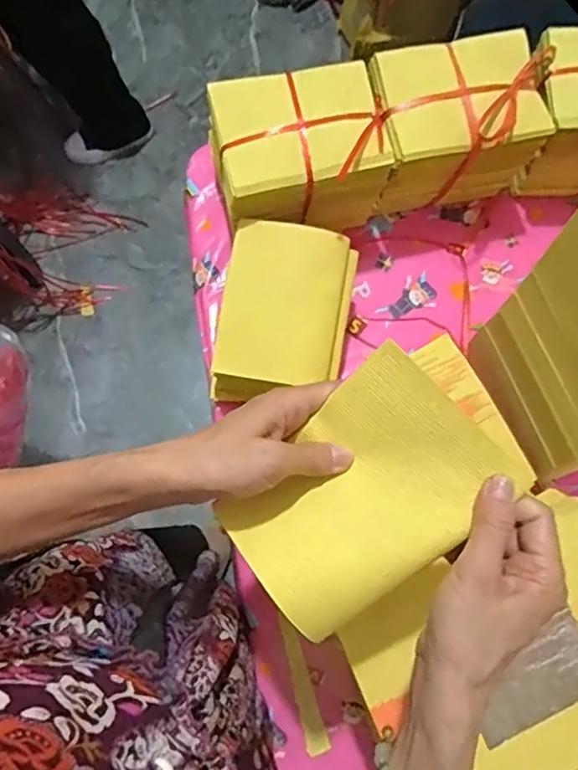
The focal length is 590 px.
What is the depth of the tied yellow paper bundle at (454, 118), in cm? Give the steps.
Edges: (524, 31), (373, 212)
Actual span ~ 26.5 cm
Span in pixels = sqrt((524 - 373)**2 + (212 - 31)**2) = 236 px
Distance from the camera = focal length * actual span / span in pixels = 590 * 26.5 / 236 = 66.2 cm
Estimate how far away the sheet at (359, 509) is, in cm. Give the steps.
Edges: (268, 594), (461, 410)
Actual span ~ 16.4 cm
Span in pixels = sqrt((461 - 268)**2 + (594 - 410)**2) = 267 px
Distance from the camera = focal length * actual span / span in pixels = 590 * 16.4 / 267 = 36.2 cm
